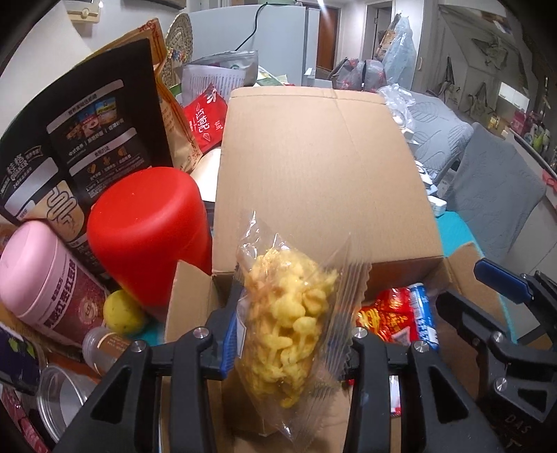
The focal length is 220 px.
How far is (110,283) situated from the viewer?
0.705 ft

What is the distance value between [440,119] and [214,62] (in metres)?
0.63

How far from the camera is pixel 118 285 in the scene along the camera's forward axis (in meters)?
0.22

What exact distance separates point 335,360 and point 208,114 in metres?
0.38

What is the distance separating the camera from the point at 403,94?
1.419 ft

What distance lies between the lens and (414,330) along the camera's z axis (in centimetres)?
16.2

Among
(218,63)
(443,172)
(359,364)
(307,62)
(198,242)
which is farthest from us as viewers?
(307,62)

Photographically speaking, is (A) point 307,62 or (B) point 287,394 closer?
(B) point 287,394

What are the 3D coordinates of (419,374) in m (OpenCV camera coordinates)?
(0.049, 0.050, 0.048)

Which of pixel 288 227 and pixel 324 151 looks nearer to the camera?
pixel 288 227

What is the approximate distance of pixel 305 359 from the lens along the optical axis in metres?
0.07

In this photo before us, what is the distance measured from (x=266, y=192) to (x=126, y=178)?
12.5cm

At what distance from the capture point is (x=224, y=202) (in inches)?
7.18

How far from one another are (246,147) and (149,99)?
0.11m

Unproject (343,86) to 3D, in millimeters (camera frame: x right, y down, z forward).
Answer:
(193, -417, 515)

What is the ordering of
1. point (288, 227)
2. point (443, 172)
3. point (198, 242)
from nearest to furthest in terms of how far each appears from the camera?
point (198, 242), point (288, 227), point (443, 172)

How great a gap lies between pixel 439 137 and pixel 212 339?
2.236 ft

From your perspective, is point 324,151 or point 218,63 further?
point 218,63

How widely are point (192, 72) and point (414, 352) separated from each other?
0.49 meters

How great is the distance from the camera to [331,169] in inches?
7.90

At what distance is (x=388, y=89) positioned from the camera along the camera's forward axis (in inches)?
17.45

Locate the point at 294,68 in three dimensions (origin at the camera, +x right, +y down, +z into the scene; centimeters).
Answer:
(6.4, -63.2, 68.6)

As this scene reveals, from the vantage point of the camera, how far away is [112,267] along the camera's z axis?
0.372ft
